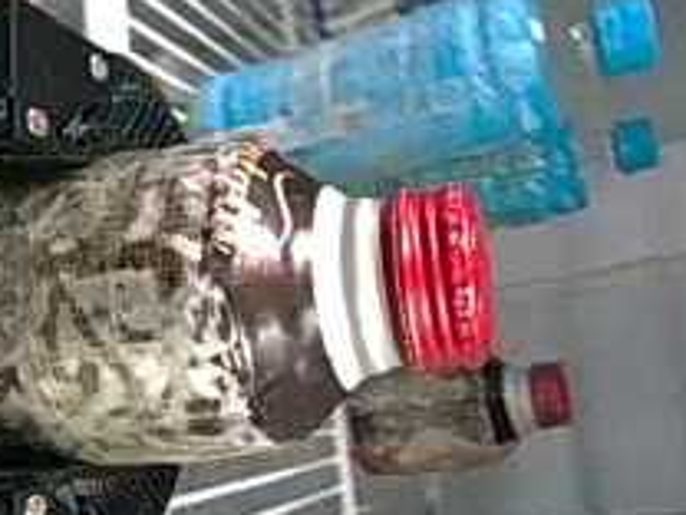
### The surface at (285, 28) — depth?
0.473 m

### Please tell me the depth of the surface at (235, 344) as seen from the camera.
0.128 m

### How much more remote from the camera is the surface at (450, 377) than the surface at (265, 414)?
0.268 m

